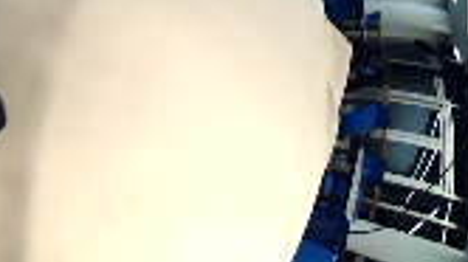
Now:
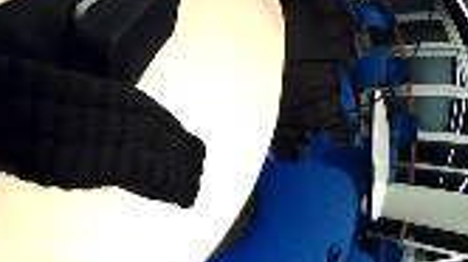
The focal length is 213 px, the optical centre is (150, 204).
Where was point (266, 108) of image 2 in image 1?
[303, 229]
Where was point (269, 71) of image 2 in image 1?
[314, 194]
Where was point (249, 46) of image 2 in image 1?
[313, 177]
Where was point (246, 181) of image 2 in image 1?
out of view
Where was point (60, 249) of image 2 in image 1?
out of view
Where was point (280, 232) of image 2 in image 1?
out of view
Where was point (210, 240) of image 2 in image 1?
out of view
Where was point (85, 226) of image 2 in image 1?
out of view
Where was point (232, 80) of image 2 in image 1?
[294, 219]
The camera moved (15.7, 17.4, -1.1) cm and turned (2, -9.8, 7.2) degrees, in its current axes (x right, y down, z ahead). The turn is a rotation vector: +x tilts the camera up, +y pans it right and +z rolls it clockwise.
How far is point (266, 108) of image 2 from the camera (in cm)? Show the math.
Same point in image 1: (303, 229)
Lens distortion: too large to triangulate
Depth ≈ 30.0 cm
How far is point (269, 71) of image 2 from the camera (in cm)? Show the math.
Same point in image 1: (314, 194)
Lens distortion: too large to triangulate
Depth ≈ 29.2 cm
